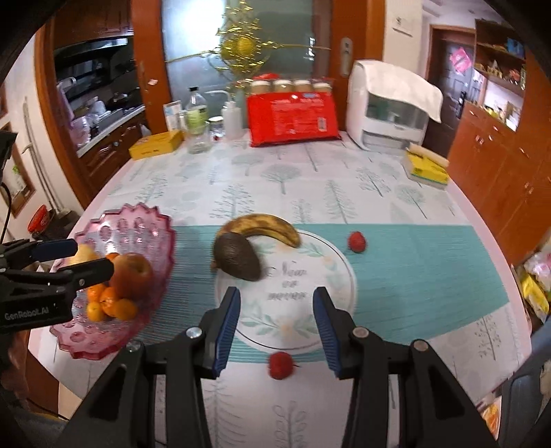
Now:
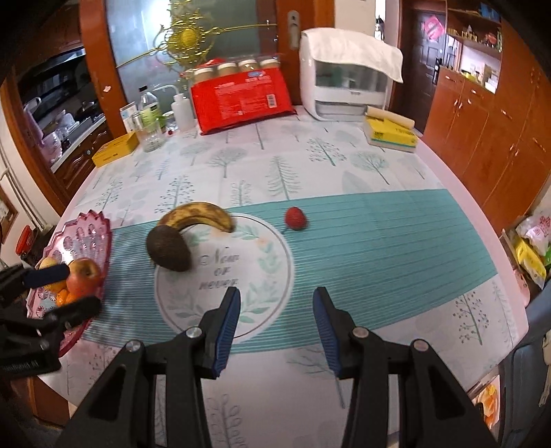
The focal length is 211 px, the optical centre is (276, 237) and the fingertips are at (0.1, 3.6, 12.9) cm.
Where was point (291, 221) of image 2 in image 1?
[354, 244]
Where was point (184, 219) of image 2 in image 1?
[250, 229]
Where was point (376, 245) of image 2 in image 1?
[420, 271]
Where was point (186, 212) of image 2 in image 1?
[253, 223]
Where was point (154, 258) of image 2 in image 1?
[221, 264]
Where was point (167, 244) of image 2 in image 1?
[239, 252]
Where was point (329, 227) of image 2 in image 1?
[383, 253]
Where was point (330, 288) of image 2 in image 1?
[385, 305]
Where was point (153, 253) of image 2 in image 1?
[222, 259]
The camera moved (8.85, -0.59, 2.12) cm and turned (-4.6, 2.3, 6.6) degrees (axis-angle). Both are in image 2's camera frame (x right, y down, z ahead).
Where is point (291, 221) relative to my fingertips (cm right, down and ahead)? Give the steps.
Same point in image 1: (354, 244)
Lens distortion: too large to triangulate
Depth ≈ 29.5 cm
Right of the camera = (x - centre x) * depth / focal length = (291 - 276) * 29.5 / 211 = 2.1 cm
Down from the camera = (y - centre y) * depth / focal length = (221 - 237) * 29.5 / 211 = -2.2 cm
Offset = (right, down, depth) - fingertips = (2.1, -2.2, 29.5) - (0.1, 3.6, 12.9) = (2.0, -5.8, 16.6) cm
Between the fingers? no
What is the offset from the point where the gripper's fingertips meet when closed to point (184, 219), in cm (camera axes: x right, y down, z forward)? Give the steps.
Same point in image 1: (250, 229)
Lens distortion: too large to triangulate
Depth ≈ 31.1 cm
Right of the camera ≈ -14.5 cm
Down from the camera ≈ -2.9 cm
Offset = (right, down, depth) - fingertips = (-14.5, -2.9, 31.1) - (0.1, 3.6, 12.9) = (-14.6, -6.5, 18.2) cm
Between the fingers? no
